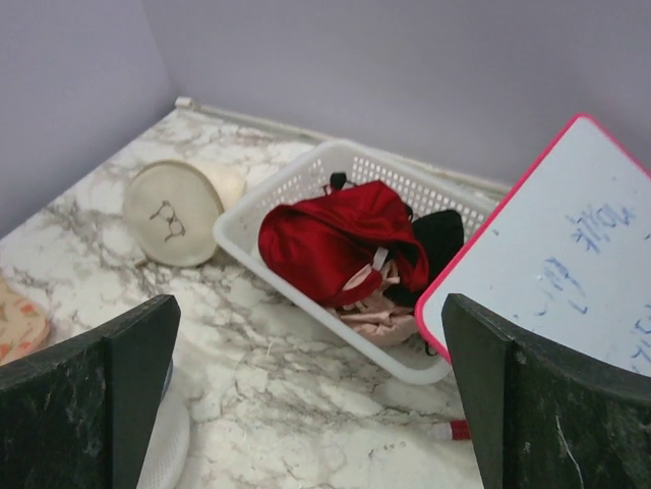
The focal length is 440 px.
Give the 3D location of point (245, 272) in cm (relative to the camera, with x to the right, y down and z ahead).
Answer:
(-11.8, 4.1, 65.5)

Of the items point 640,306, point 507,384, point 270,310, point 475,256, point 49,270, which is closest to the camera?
point 507,384

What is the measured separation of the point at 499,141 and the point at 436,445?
1.524 feet

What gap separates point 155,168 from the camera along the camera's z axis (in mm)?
638

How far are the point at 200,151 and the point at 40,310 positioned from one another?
0.410 m

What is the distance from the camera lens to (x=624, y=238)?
497 millimetres

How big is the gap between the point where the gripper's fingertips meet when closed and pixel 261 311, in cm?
46.9

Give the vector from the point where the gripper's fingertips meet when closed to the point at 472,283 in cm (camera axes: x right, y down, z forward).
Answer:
(14.0, 1.6, 25.1)

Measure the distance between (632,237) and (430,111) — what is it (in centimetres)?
35.3

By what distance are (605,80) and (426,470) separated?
20.59 inches

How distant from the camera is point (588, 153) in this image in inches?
21.22

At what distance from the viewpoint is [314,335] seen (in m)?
0.574

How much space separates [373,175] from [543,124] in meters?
0.258

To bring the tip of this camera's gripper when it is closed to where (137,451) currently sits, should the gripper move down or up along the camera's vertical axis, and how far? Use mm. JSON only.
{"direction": "down", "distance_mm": 36}

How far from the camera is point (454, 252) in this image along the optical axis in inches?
20.89

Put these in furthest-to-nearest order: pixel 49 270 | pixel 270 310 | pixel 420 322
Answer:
pixel 49 270, pixel 270 310, pixel 420 322

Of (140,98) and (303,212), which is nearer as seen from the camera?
(303,212)

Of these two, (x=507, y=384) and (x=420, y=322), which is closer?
(x=507, y=384)

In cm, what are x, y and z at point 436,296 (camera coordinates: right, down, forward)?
(9.7, 4.5, 38.2)

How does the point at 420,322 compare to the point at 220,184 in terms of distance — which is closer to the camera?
the point at 420,322

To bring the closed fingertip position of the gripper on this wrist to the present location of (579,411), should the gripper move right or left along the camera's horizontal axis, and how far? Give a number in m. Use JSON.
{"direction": "right", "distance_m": 0.047}

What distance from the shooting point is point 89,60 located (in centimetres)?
82.7

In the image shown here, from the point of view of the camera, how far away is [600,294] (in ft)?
1.473

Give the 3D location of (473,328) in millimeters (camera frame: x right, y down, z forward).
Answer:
(40, 23, 119)

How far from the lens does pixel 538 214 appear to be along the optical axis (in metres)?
0.465

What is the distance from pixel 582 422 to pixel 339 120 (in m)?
0.806

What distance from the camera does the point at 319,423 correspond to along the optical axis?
49.7cm
